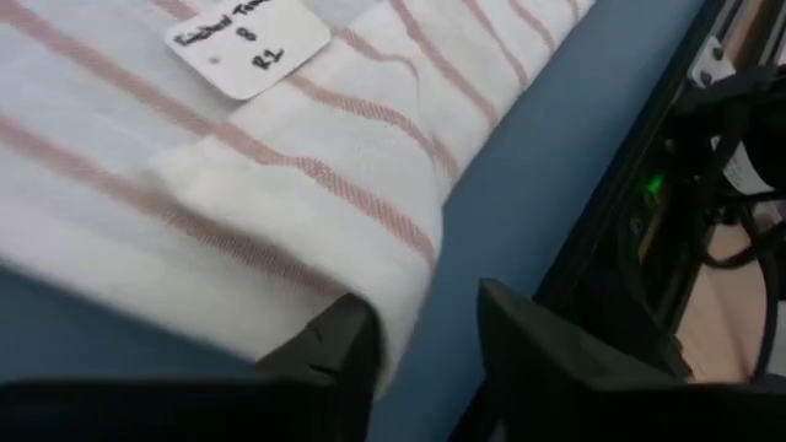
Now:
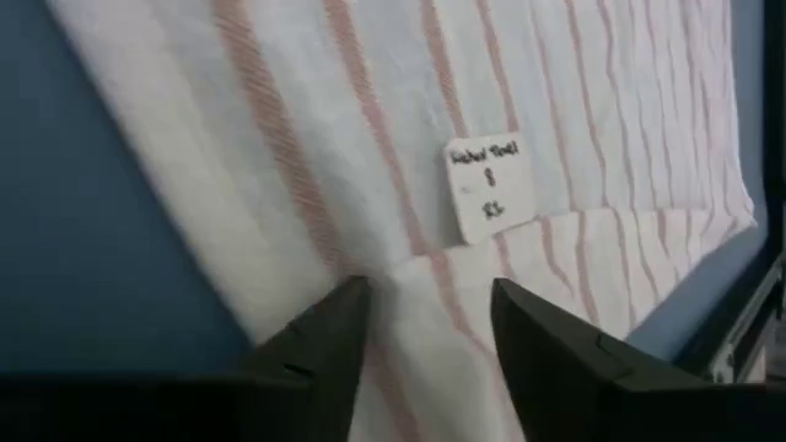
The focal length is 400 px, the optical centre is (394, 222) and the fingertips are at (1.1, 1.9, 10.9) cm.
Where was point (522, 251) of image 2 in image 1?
[329, 68]
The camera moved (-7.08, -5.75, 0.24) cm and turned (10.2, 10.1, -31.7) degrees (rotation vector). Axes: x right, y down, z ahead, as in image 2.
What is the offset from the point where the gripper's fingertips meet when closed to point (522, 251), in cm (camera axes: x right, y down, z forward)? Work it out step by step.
Same point in image 1: (329, 68)
Lens distortion: small
Corrected for the turn = (329, 68) rotated by (-10.2, -10.1, 31.7) degrees = (334, 110)
Disparity in x = 334 - 522 = -188 px
Pixels from centre = 334 - 394 = -60 px
Depth = (focal length × move right - pixels from centre × move ahead) / disparity = (400 × (-7.08) - (-60) × 0.24) / (-188) = (-2832 - (-14.4)) / (-188) = -2817.6 / (-188) = 15.0 cm
Right of the camera = (x - centre x) × depth / focal length = (522 - 394) × 15.0 / 400 = 4.8 cm
Down from the camera = (y - centre y) × depth / focal length = (251 - 222) × 15.0 / 400 = 1.1 cm
From the fingertips = (right, down, depth) - fingertips = (4.8, 1.1, 15.0) - (1.1, 1.9, 10.9) = (3.7, -0.8, 4.1) cm
Between the fingers? no
